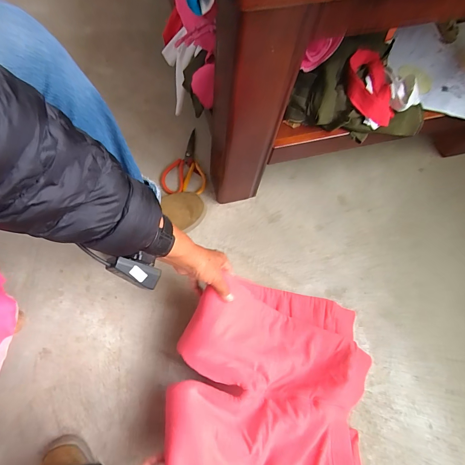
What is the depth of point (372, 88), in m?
0.546
